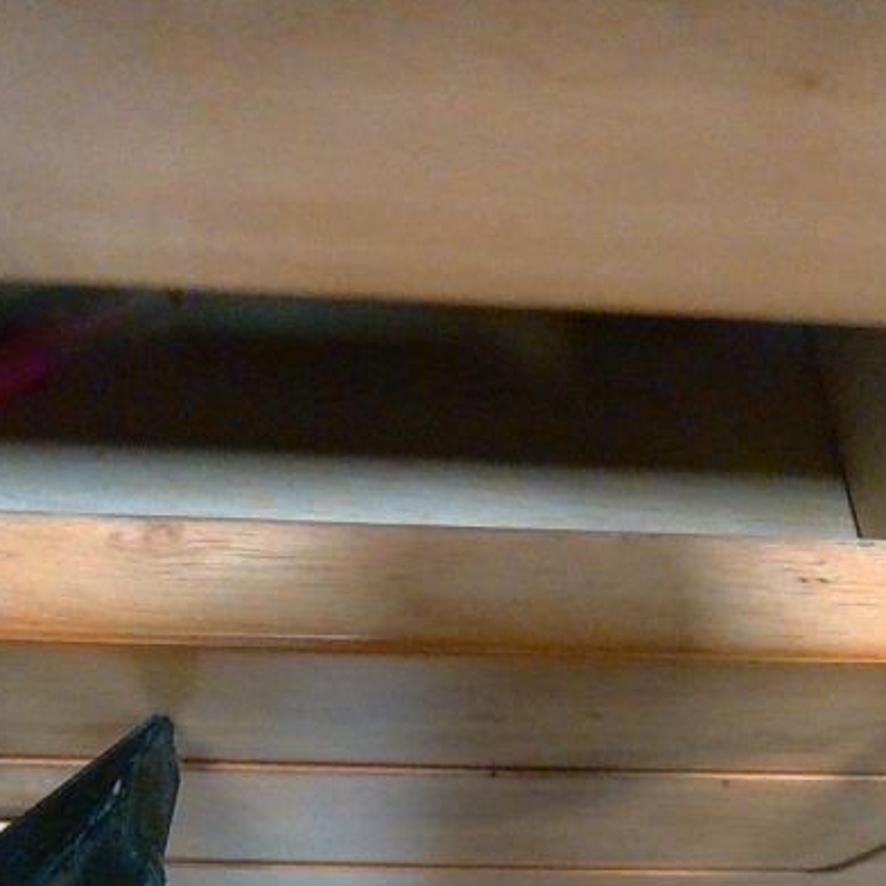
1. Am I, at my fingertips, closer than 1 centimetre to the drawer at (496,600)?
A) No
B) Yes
A) No
